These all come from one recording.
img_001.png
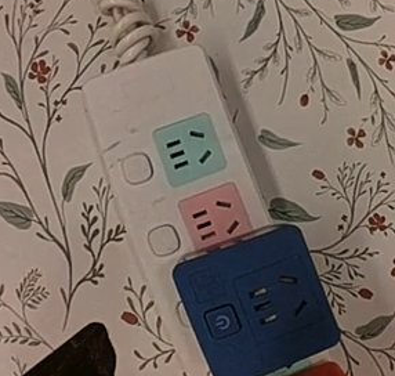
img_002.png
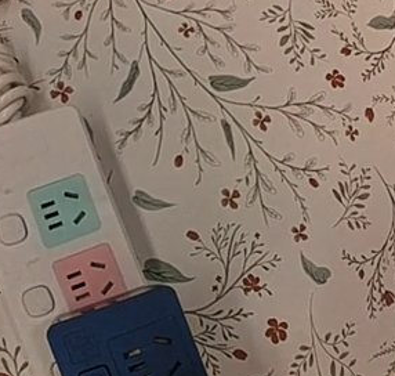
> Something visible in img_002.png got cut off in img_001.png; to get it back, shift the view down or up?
Up
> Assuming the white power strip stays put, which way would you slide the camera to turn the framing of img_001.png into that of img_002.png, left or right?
Right
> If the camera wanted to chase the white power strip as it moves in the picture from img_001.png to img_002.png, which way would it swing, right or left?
Left
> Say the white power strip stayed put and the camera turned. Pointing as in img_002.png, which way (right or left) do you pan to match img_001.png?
Left
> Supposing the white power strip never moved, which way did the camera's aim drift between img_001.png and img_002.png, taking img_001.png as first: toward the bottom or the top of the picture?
The top
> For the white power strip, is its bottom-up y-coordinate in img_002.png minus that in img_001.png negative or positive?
Negative
